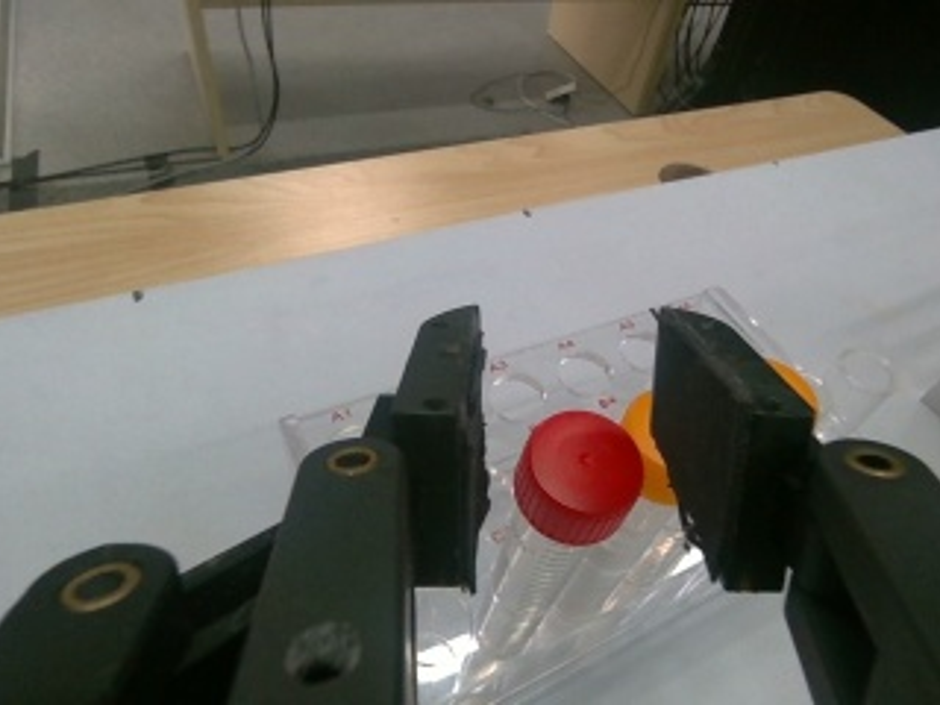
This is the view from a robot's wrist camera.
Query: The red cap at (580, 465) width? (in inches)
Result: I'd put it at 0.8 inches.
Query: Estimate how far from the lens the red cap at (580, 465) is. (in inches)
Result: The camera is 4.1 inches from the red cap at (580, 465).
